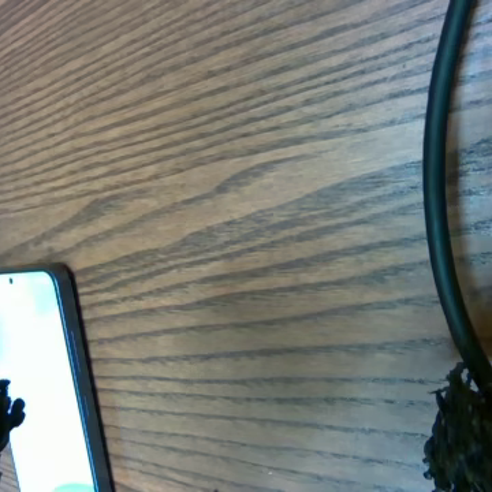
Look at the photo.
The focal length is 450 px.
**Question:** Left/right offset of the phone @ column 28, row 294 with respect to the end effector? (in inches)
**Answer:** Measured left/right from the fingertips, the phone @ column 28, row 294 sits 3.6 inches left.

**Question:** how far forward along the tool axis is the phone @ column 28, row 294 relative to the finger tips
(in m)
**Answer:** Looking down the gripper's axis, the fingertips are behind the phone @ column 28, row 294 by 0.104 metres.

